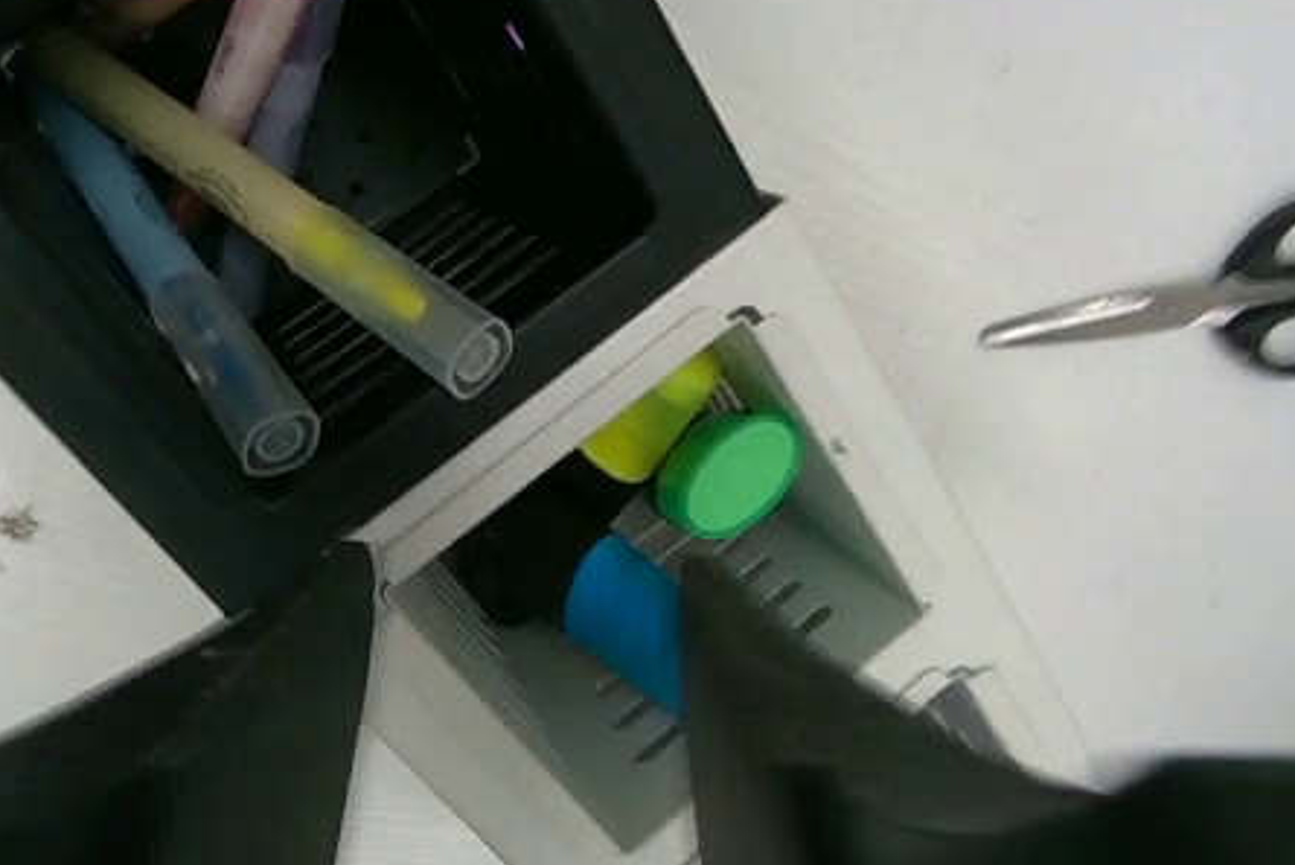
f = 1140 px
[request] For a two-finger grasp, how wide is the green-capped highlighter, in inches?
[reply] Somewhere near 1.0 inches.
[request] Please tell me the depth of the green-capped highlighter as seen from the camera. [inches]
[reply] Looks like 7.9 inches.
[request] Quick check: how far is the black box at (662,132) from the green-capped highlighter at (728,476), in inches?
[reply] That's roughly 2.4 inches.
